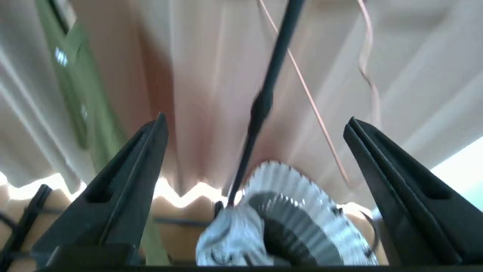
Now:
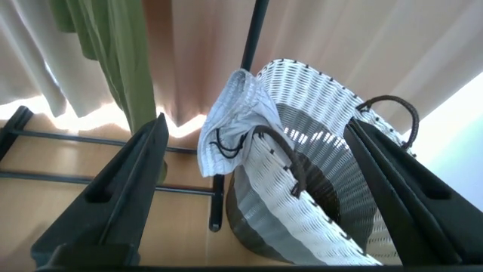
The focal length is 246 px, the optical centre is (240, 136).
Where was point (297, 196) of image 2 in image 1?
out of view
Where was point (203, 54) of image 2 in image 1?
[202, 145]
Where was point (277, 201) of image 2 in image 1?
out of view
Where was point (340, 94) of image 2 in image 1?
[317, 196]
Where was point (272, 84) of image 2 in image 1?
[261, 181]
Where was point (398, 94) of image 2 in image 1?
hidden
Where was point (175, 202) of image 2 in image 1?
out of view
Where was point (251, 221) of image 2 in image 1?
out of view
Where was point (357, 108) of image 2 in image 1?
[331, 211]
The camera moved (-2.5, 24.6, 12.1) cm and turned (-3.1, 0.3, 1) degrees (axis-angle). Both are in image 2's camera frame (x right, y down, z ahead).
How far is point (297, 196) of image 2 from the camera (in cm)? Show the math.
Same point in image 1: out of view, so can't triangulate
Depth ≈ 42.0 cm
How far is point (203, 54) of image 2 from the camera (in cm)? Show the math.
Same point in image 1: (202, 145)
Lens distortion: small
With the camera's turn undone = (202, 145) rotated by (3.1, -0.3, -1) degrees = (201, 132)
Parallax in y = 132 - 54 = 78 px
Pixels from centre = 132 - 136 = -4 px
Depth = (focal length × move down - pixels from centre × move ahead) / parallax = (246 × 24.6 - (-4) × 12.1) / 78 = (6051.6 - (-48.4)) / 78 = 6100 / 78 = 78.2 cm
